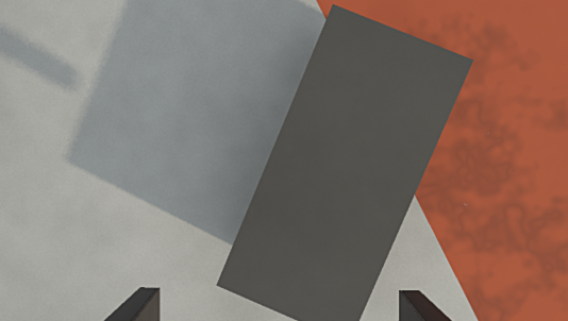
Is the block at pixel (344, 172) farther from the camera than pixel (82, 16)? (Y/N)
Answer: N
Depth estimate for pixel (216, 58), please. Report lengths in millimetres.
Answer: About 217 millimetres
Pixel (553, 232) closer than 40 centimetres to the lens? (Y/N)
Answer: Y
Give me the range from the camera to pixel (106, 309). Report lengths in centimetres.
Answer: About 23.1 centimetres
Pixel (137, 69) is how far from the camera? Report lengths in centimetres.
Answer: About 21.9 centimetres
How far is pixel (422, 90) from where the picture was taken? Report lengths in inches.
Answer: About 6.5 inches
